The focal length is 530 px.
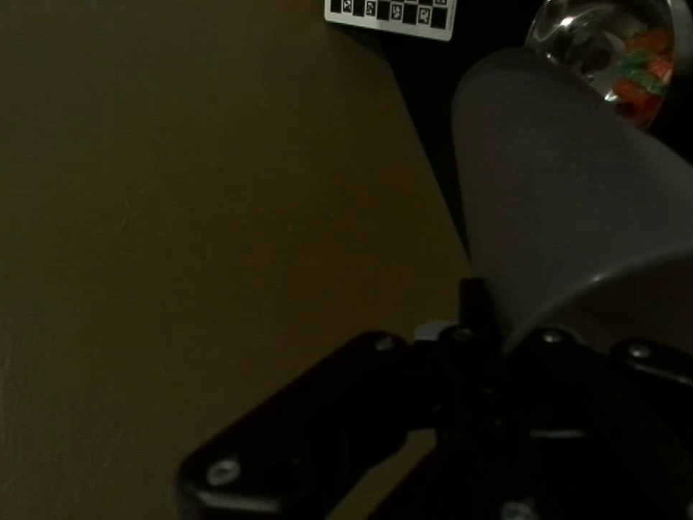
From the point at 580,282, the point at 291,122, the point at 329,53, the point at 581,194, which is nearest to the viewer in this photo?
the point at 580,282

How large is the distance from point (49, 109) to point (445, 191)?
38.5 cm

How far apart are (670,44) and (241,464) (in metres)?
0.355

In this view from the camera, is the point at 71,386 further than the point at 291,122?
No

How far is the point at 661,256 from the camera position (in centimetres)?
11.1

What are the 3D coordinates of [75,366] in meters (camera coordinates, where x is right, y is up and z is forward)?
(-0.198, -0.078, 0.404)

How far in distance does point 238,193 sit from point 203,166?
0.138 ft

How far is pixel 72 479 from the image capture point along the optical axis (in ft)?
1.221

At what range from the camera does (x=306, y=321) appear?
0.477m

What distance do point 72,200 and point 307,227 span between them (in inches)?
7.91

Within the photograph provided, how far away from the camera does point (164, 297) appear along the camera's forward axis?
1.470ft

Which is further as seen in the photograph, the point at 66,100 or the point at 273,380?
the point at 66,100

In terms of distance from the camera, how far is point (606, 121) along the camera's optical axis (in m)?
0.168

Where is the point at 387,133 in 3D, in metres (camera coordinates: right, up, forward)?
(0.047, 0.145, 0.606)

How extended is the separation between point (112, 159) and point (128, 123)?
42 mm

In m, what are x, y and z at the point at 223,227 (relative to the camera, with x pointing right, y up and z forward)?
(-0.112, 0.030, 0.495)

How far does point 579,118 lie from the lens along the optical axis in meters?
0.171

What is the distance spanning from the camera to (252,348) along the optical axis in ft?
1.481

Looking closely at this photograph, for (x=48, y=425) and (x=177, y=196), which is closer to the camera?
(x=48, y=425)

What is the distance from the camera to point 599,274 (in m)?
0.115

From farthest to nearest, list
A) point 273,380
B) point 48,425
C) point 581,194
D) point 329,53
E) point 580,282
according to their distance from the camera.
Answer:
1. point 329,53
2. point 273,380
3. point 48,425
4. point 581,194
5. point 580,282

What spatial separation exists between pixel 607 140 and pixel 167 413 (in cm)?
36.4

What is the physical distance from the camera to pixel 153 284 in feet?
1.476
